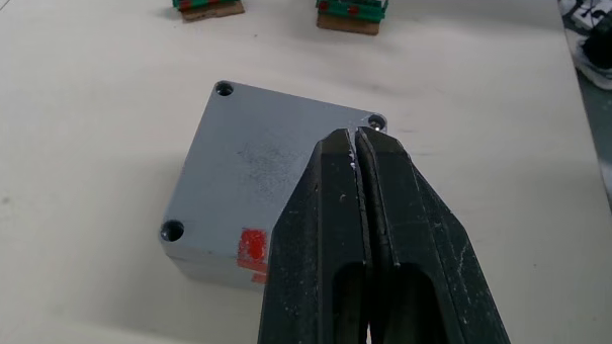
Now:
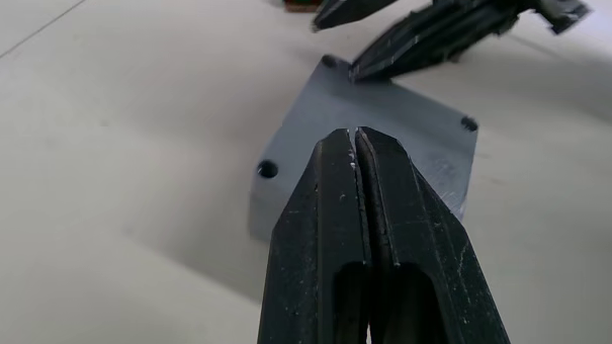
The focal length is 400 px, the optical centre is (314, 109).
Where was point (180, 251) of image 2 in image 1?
[115, 319]
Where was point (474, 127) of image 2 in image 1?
[383, 124]
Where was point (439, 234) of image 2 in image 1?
on the gripper
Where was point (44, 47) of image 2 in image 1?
out of view
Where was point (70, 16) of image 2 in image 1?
out of view
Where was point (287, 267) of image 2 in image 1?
on the gripper
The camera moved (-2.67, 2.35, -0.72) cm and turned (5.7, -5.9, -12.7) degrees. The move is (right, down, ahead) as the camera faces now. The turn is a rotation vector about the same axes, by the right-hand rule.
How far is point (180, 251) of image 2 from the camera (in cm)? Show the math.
Match in image 1: (115, 319)
Lens distortion: small
Corrected for the turn = (115, 319) rotated by (-5.7, 5.9, 12.7) degrees = (110, 314)
Disparity in x = 110 - 180 = -70 px
Pixels from centre = 110 - 314 = -204 px
Depth = (focal length * move right - pixels from centre * move ahead) / disparity = (400 * (-2.67) - (-204) * (-0.72)) / (-70) = (-1068 - 146.88) / (-70) = -1214.88 / (-70) = 17.4 cm
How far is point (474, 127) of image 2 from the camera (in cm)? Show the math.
Match in image 1: (383, 124)
Lens distortion: small
Corrected for the turn = (383, 124) rotated by (-5.7, 5.9, 12.7) degrees = (417, 185)
Disparity in y = 185 - 127 = 58 px
Pixels from centre = 185 - 109 = 76 px
Depth = (focal length * move down - pixels from centre * move ahead) / disparity = (400 * 2.35 - 76 * (-0.72)) / 58 = (940 - (-54.72)) / 58 = 994.72 / 58 = 17.2 cm
